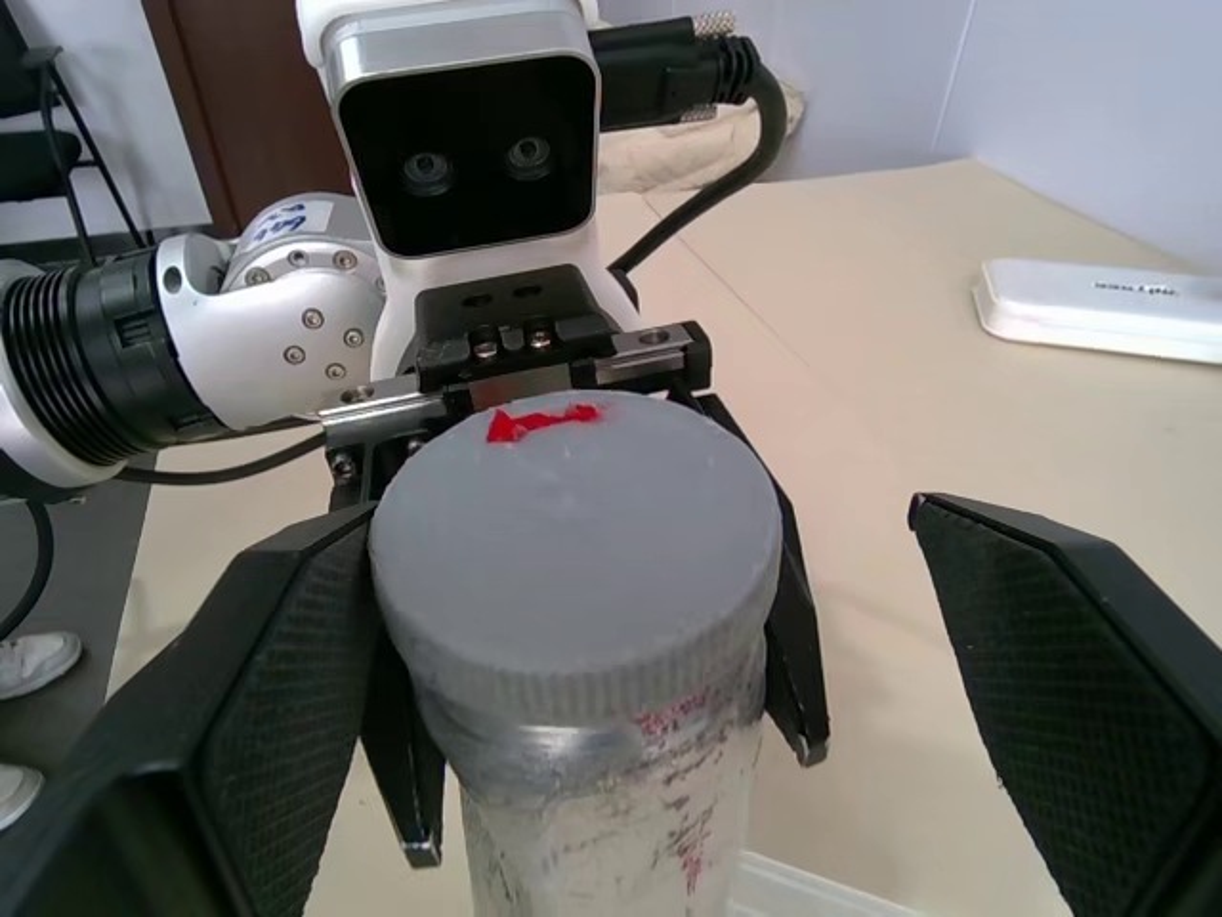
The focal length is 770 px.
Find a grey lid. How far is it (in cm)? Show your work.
Location: (579, 572)
Edges: (377, 585), (779, 528)
Apparent size = √((779 − 377)² + (585 − 528)²) = 406 px
True size ≈ 4.5 cm
Depth = focal length × true size / apparent size = 770 × 4.5 / 406 = 8.5 cm
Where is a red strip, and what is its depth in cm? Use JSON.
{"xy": [506, 428], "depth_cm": 10.3}
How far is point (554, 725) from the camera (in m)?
0.08
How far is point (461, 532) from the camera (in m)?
0.09
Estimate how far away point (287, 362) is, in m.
0.22
